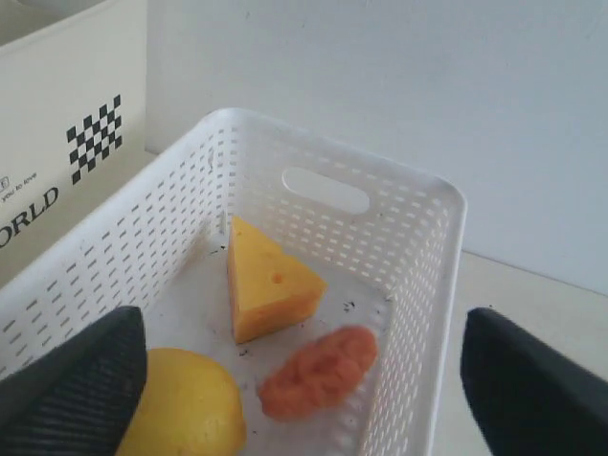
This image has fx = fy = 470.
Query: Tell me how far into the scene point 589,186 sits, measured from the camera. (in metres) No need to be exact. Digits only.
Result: 0.29
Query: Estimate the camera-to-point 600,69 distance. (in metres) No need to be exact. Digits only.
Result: 0.25
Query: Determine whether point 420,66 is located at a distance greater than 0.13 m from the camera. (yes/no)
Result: yes
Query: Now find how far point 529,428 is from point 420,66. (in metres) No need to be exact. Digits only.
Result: 0.23
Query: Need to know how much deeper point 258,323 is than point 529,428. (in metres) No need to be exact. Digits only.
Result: 0.16
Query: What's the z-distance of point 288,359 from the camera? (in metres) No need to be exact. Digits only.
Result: 0.26
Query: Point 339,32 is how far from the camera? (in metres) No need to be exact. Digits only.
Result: 0.27
